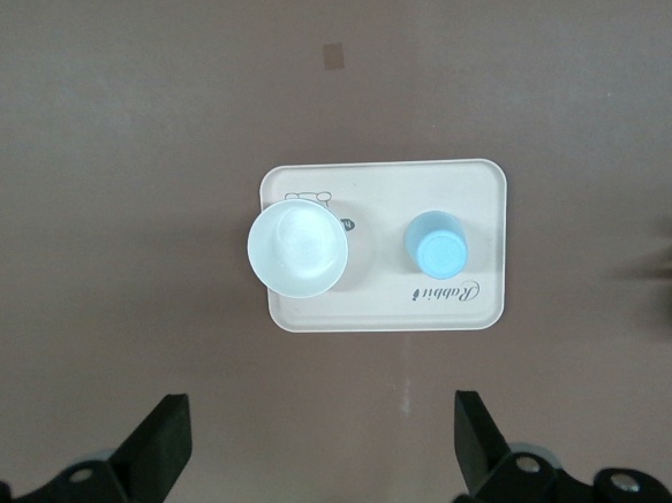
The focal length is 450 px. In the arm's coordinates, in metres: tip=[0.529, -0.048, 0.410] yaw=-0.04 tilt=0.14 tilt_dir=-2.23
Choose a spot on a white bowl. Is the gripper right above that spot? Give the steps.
White bowl: at (296, 244)
Where the gripper would land: (370, 215)
Gap right in the image ≈ -0.093 m
Gap up in the image ≈ -0.033 m
Image right, in the arm's axes = (cos(yaw), sin(yaw)) = (cos(-0.04), sin(-0.04)) = (0.999, -0.040)
Image up, in the arm's axes = (-sin(yaw), cos(yaw)) = (0.040, 0.999)
Move = gap right × image right + gap up × image up = -0.093 × (0.999, -0.040) + (-0.033) × (0.040, 0.999) = (-0.094, -0.029) m
Goal = tip + move = (0.529, -0.048) + (-0.094, -0.029) = (0.435, -0.077) m
Distance to move = √((-0.094)² + (-0.029)²) = 0.098 m
Lined up (within 0.02 m)? 0.098 ≥ 0.02, so no
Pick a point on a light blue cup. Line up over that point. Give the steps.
Light blue cup: at (435, 235)
Where the gripper would land: (370, 215)
Gap right in the image ≈ 0.069 m
Gap up in the image ≈ -0.002 m
Image right, in the arm's axes = (cos(yaw), sin(yaw)) = (cos(-0.04), sin(-0.04)) = (0.999, -0.040)
Image up, in the arm's axes = (-sin(yaw), cos(yaw)) = (0.040, 0.999)
Move = gap right × image right + gap up × image up = 0.069 × (0.999, -0.040) + (-0.002) × (0.040, 0.999) = (0.069, -0.005) m
Goal = tip + move = (0.529, -0.048) + (0.069, -0.005) = (0.598, -0.053) m
Distance to move = √(0.069² + (-0.005)²) = 0.069 m
Already lined up (within 0.02 m)? 0.069 ≥ 0.02, so no
